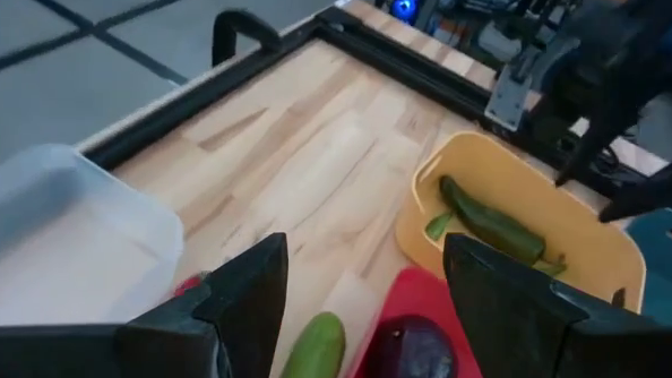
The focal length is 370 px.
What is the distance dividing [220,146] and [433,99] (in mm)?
325

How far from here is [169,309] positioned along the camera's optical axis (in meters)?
0.06

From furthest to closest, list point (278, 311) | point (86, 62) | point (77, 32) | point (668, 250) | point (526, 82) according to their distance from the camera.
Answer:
point (77, 32) > point (86, 62) > point (526, 82) > point (668, 250) > point (278, 311)

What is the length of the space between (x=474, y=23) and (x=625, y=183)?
2.31 metres

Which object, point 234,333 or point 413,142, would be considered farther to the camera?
point 413,142

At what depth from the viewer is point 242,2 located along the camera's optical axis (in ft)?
7.80

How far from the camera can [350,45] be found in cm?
56.3

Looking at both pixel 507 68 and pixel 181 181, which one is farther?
pixel 507 68

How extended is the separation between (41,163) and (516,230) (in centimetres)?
41.9

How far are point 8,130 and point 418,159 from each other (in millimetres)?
1534

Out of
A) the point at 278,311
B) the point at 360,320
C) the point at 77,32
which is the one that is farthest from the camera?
the point at 77,32

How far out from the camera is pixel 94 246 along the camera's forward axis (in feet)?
0.94

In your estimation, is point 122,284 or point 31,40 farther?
point 31,40

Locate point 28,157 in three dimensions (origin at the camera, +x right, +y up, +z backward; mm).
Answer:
(-215, 22, -252)

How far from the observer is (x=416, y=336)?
0.26 m

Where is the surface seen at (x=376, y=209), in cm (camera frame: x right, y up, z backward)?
(4.2, -2.2, -38.9)

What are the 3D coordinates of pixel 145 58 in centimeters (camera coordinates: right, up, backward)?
(-92.3, 63.3, -175.4)

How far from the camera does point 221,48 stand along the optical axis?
1.660 ft

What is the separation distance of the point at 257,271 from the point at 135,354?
1.62 inches

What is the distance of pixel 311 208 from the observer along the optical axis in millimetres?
367

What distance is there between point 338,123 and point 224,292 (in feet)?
1.33

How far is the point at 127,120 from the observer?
0.36 m

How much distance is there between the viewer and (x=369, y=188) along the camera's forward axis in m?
0.41
